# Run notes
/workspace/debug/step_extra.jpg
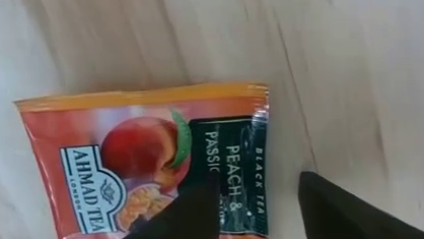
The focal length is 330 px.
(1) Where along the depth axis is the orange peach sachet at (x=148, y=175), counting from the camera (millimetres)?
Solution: 101 millimeters.
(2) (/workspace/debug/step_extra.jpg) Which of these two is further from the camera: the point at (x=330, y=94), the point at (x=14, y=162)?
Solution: The point at (x=14, y=162).
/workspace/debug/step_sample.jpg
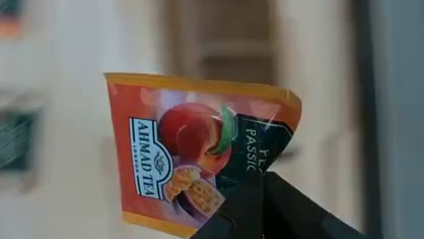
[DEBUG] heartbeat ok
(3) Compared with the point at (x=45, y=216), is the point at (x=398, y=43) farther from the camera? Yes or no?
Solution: Yes.
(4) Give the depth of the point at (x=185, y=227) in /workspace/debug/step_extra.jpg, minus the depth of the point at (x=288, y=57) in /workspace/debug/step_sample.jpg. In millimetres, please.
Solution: -233 millimeters.
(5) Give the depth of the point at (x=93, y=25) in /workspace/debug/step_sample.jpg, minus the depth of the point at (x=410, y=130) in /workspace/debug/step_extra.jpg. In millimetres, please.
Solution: 147 millimeters.
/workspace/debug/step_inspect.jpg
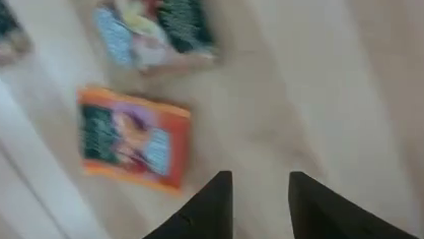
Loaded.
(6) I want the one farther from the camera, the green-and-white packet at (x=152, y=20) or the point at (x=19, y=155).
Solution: The point at (x=19, y=155).
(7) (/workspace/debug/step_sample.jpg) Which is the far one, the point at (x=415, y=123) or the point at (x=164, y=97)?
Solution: The point at (x=415, y=123).
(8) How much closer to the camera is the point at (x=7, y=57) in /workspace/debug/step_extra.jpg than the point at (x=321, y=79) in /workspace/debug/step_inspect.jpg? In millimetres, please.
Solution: 72 millimeters.
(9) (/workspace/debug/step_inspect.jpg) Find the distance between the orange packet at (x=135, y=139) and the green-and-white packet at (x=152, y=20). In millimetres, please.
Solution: 80 millimeters.
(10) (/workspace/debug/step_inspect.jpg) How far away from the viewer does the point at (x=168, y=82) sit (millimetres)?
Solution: 202 millimeters.
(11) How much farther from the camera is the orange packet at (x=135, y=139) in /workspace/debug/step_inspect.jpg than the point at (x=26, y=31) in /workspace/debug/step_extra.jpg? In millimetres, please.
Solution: 121 millimeters.
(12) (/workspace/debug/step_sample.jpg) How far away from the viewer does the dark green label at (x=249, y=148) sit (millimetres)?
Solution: 108 millimeters.
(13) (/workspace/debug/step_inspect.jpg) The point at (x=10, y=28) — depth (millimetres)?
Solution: 215 millimeters.
